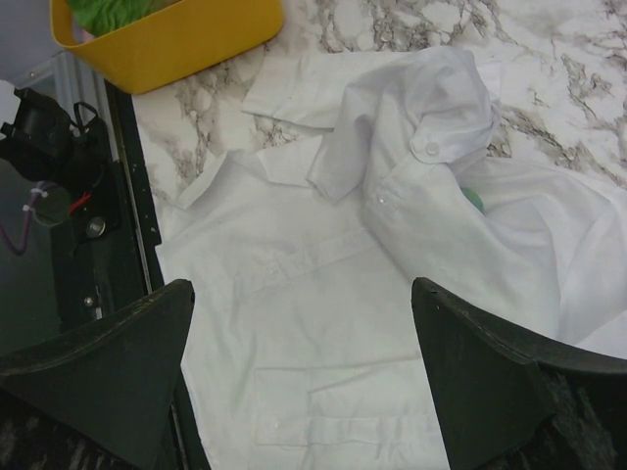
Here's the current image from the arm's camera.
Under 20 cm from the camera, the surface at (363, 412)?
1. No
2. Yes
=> 1.
